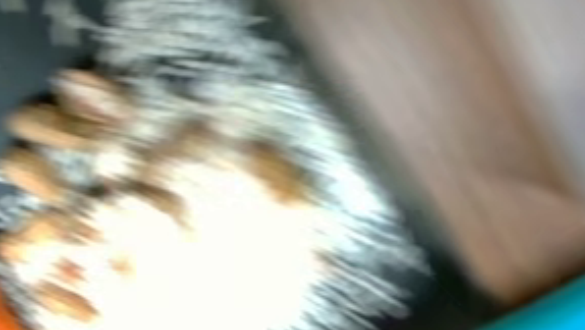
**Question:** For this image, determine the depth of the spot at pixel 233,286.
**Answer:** From the lens, the spot at pixel 233,286 is about 0.222 m away.

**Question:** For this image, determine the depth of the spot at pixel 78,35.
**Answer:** From the lens, the spot at pixel 78,35 is about 0.195 m away.

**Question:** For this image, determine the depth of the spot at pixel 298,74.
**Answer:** From the lens, the spot at pixel 298,74 is about 0.209 m away.

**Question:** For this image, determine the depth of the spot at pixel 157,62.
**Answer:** From the lens, the spot at pixel 157,62 is about 0.201 m away.

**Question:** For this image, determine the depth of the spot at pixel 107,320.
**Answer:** From the lens, the spot at pixel 107,320 is about 0.220 m away.

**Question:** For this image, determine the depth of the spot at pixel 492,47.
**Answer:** From the lens, the spot at pixel 492,47 is about 0.217 m away.

